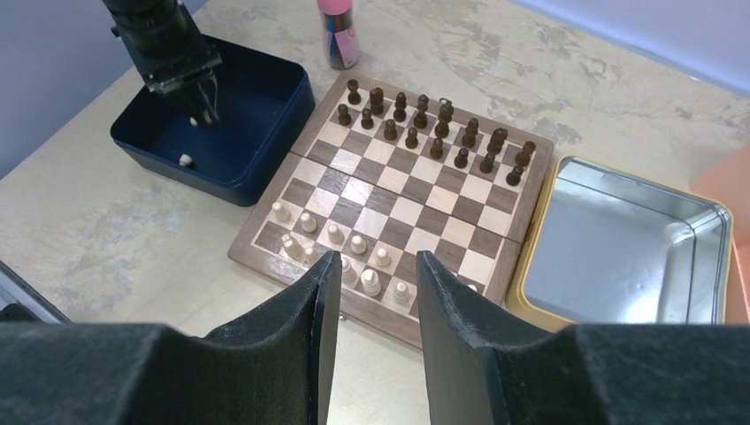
<question>Does the dark blue tray at pixel <238, 150> appear on the left or right relative to the tool tip?</question>
<answer>left</answer>
<question>Does the metal tin at pixel <623, 260> appear on the left or right relative to the tool tip?</question>
<answer>right</answer>
<question>Tool tip moves 200 millimeters along its heading. Still short of the metal tin at pixel <623, 260> afterwards?</question>
<answer>no</answer>
<question>Determine the axial distance between the fingertips and the dark blue tray at pixel <238, 150>. (Unit: millimetres) Leave out the unit.</question>
<answer>296</answer>
<question>how much further does the gripper need to advance to be level with the chessboard at pixel <373, 188>
(Unit: millimetres) Leave out the unit.</question>
<answer>223</answer>
<question>Give the horizontal offset in the image from the fingertips to the chessboard at pixel <373, 188>. (Unit: millimetres)</question>
<answer>left by 8</answer>
